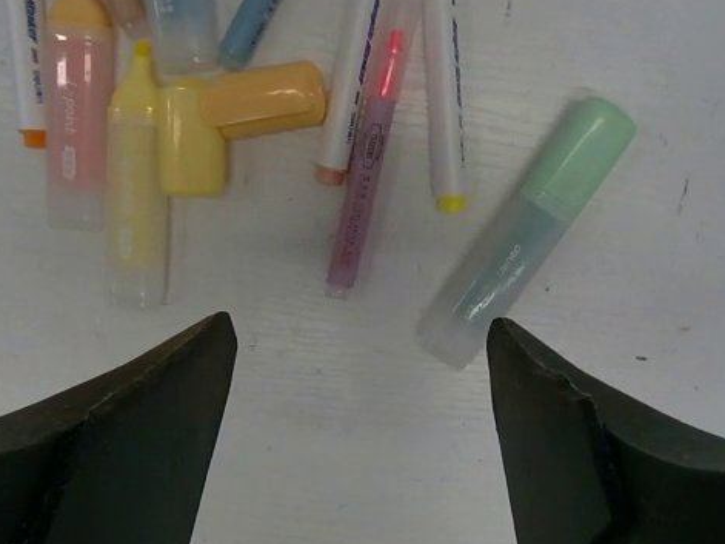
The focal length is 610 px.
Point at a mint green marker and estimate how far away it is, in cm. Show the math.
Pixel: (585, 147)
Endpoints: (436, 357), (613, 106)
Apparent size = √((613 − 436)² + (357 − 106)²) = 307 px
Physical size ≈ 12.1 cm
Distance = focal length × physical size / apparent size = 610 × 12.1 / 307 = 24.0 cm
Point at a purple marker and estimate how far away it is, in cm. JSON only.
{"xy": [390, 59], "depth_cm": 22.9}
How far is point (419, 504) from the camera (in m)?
0.271
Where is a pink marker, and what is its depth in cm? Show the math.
Pixel: (82, 36)
Endpoints: (46, 90), (113, 91)
Apparent size = √((113 − 46)² + (91 − 90)²) = 67 px
Physical size ≈ 2.4 cm
Distance = focal length × physical size / apparent size = 610 × 2.4 / 67 = 21.9 cm
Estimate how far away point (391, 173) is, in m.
0.242
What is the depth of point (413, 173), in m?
0.242
